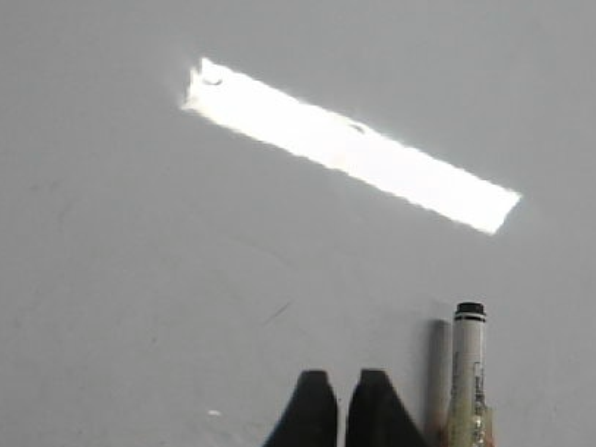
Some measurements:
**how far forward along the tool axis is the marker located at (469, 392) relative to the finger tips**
18.1 cm or so.

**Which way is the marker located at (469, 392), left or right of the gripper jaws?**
Confirmed: right.

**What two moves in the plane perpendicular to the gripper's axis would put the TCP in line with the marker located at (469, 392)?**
It's 5.9 cm to the right and 11.7 cm down in the gripper's frame.

